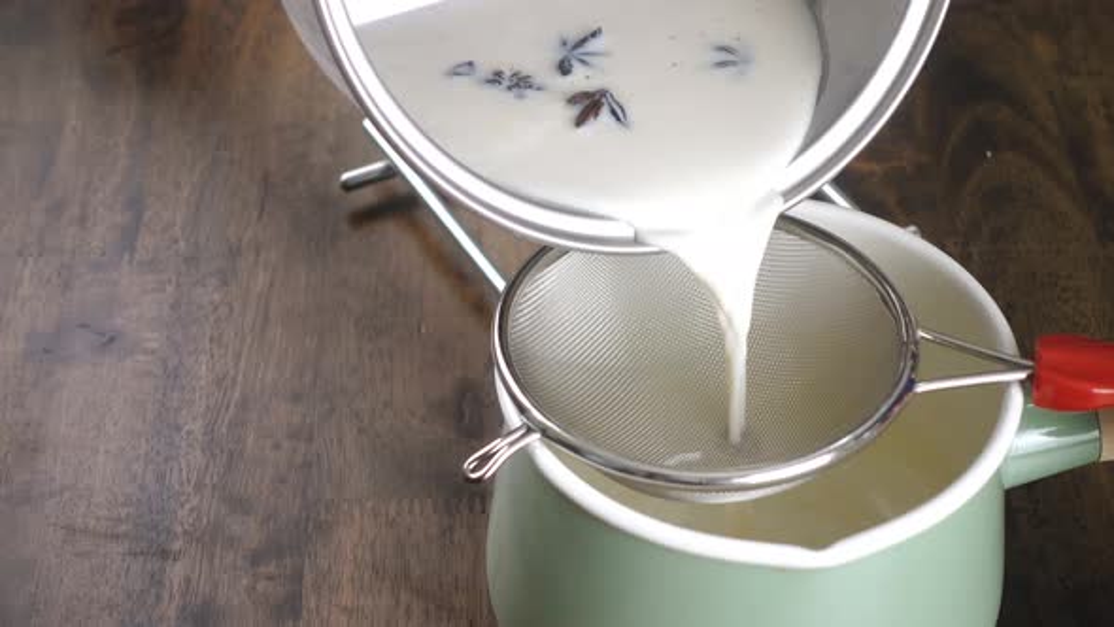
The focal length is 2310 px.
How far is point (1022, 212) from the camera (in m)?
0.99
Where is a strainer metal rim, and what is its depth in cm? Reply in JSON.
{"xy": [752, 471], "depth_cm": 74.6}
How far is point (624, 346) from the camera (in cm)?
86.2
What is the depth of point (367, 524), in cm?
88.0
